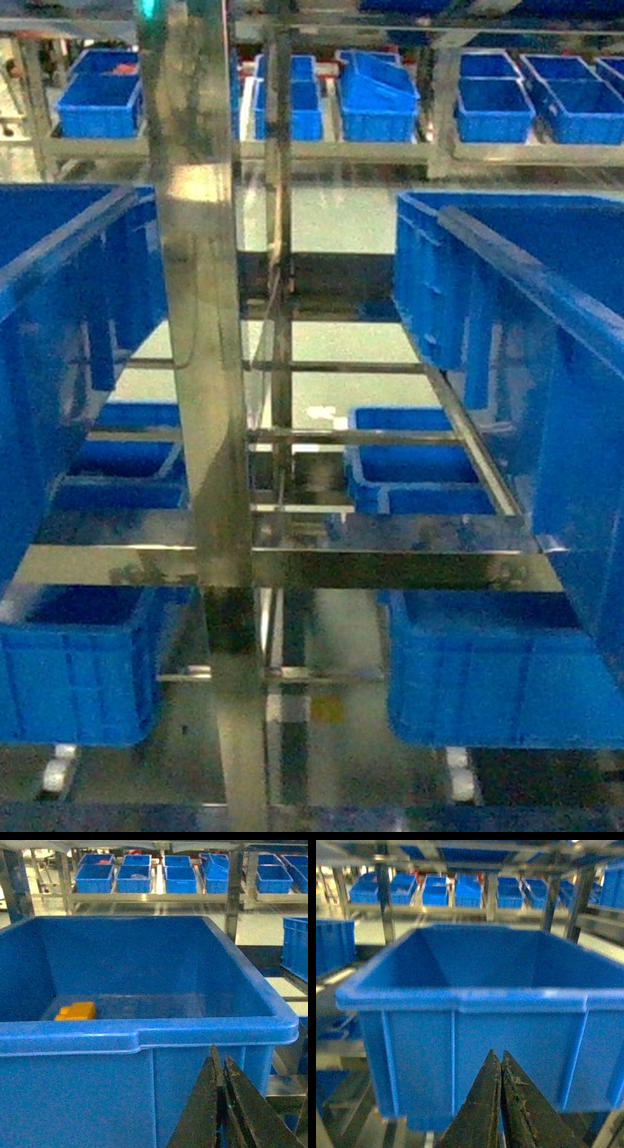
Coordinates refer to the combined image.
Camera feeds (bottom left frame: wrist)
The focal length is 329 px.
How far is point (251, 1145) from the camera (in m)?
0.07
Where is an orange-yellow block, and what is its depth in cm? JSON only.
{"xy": [75, 1010], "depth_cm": 55.6}
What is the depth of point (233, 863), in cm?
97.1
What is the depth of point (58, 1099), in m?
0.24
